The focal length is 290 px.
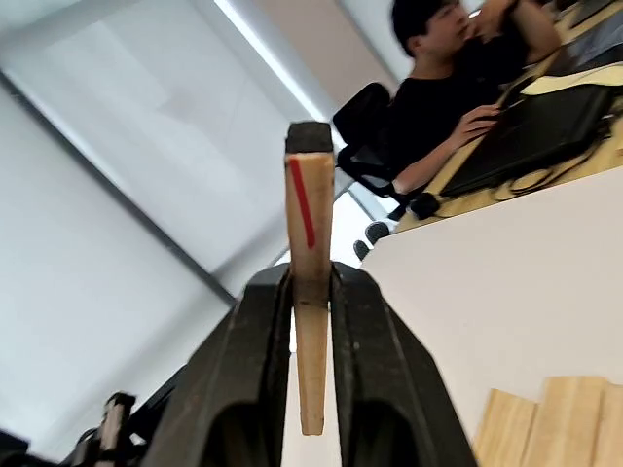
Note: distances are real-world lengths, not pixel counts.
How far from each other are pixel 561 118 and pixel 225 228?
1382 mm

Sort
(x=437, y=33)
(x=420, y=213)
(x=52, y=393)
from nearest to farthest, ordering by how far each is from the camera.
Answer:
(x=420, y=213) < (x=437, y=33) < (x=52, y=393)

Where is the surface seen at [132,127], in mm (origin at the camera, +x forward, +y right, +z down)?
(1432, -859, -602)

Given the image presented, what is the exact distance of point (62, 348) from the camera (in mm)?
1221

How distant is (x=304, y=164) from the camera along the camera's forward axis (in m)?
0.071

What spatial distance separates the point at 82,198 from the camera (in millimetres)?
1307

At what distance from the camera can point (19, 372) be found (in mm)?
1156

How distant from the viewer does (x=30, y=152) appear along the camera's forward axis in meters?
1.244

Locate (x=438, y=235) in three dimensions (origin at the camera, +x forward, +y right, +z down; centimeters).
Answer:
(54.2, 23.5, -3.0)

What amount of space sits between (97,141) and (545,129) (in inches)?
65.04

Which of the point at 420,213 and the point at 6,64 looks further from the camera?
the point at 6,64

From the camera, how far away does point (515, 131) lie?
617mm

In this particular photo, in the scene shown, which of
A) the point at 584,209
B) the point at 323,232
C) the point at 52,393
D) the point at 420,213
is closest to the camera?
the point at 323,232

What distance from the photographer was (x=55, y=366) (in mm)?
1205

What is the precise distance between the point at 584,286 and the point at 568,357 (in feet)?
0.255

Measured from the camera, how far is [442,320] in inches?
14.69

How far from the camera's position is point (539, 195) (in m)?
0.419

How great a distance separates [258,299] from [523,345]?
29.9cm

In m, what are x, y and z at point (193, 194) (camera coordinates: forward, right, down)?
(1.516, -0.602, -0.299)

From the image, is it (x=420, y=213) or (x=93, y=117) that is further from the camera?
(x=93, y=117)

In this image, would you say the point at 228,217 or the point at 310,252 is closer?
the point at 310,252

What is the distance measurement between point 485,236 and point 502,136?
35.2 cm

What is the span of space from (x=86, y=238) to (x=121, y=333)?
0.442m
